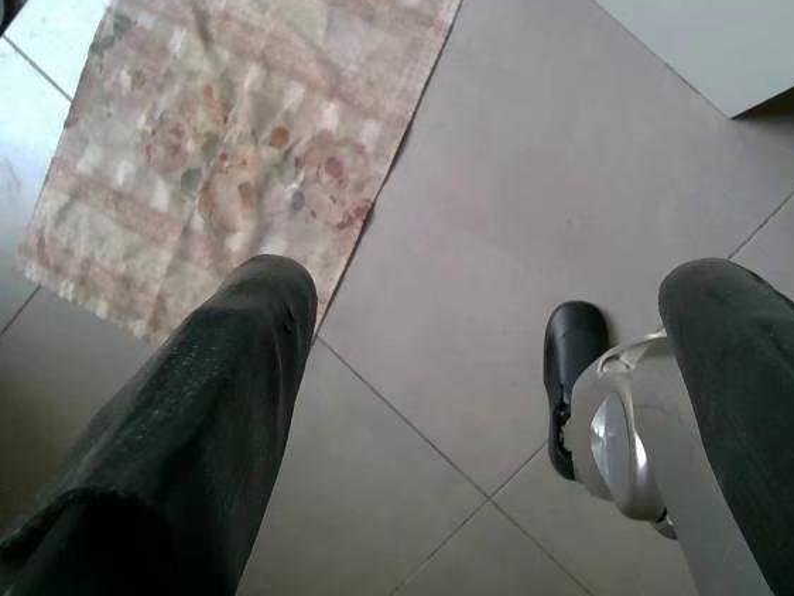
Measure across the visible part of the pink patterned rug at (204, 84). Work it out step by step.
True size ≈ 38.3 cm
Edges: (95, 39), (392, 161)
Size in the image = sqrt((392 - 95)^2 + (161 - 39)^2) = 321 px
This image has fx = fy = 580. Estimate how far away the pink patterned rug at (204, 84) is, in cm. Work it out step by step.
Distance from the camera = focal length * true size / size in the image = 580 * 38.3 / 321 = 69.2 cm
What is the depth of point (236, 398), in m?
0.07
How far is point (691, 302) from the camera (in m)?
0.09
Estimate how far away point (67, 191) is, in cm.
68.3
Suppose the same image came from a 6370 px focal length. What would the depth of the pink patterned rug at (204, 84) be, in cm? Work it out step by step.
Distance from the camera = focal length * true size / size in the image = 6370 * 38.3 / 321 = 760.0 cm
